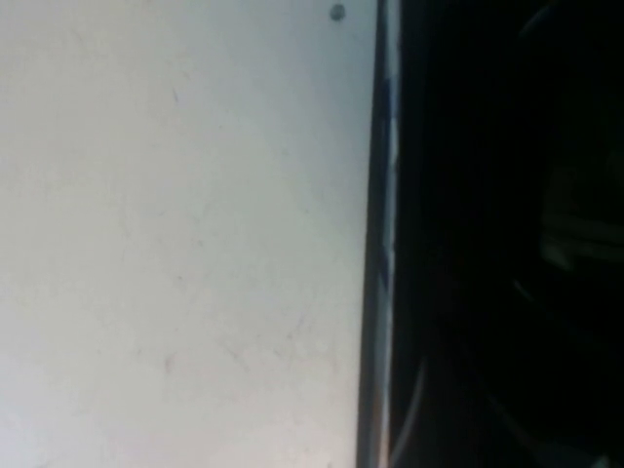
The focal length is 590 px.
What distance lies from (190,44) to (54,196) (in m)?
0.052

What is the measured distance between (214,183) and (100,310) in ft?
0.151

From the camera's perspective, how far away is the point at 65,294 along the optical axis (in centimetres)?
15.6

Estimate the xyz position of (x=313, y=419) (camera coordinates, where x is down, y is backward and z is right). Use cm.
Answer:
(4.6, -15.6, 0.1)

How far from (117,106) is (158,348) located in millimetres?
63

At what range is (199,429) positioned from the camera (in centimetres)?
16.0

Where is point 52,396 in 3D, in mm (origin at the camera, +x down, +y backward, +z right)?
(41, -162, -70)

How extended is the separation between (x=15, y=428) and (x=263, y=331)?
76 mm

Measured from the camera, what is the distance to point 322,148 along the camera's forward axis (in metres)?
0.142

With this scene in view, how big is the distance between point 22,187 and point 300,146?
2.82 inches

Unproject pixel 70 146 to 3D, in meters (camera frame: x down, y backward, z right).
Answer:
(-0.025, -0.148, -0.059)

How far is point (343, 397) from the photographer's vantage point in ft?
0.505

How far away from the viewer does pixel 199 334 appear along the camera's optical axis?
0.508ft

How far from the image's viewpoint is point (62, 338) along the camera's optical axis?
159 mm

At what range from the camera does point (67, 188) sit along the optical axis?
15.0 cm

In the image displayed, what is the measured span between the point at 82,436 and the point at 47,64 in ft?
0.322

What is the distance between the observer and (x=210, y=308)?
153 millimetres

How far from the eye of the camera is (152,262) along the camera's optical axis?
0.152 metres
